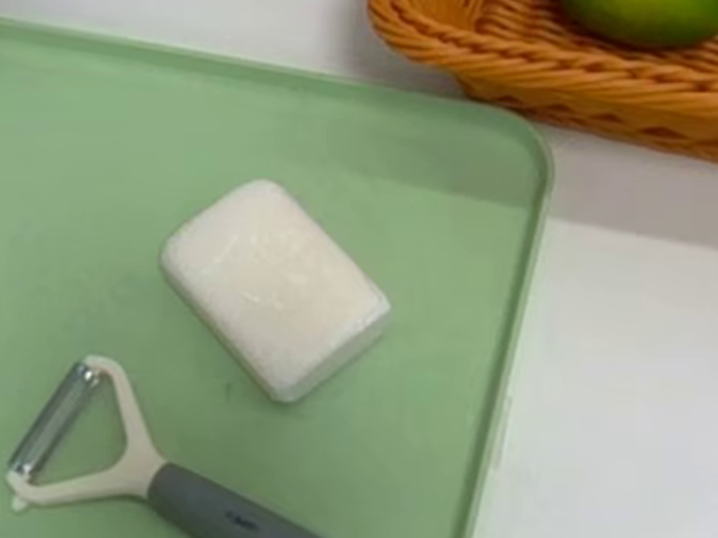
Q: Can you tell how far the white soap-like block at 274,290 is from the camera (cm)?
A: About 46.2 centimeters.
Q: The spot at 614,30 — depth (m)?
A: Maybe 0.495 meters.
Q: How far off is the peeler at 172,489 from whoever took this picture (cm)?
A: About 43.5 centimeters from the camera.
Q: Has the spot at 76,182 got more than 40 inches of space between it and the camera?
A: No.
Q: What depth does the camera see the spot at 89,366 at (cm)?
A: I'd estimate 47.2 centimeters.
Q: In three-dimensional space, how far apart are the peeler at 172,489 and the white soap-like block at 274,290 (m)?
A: They're about 0.089 meters apart.
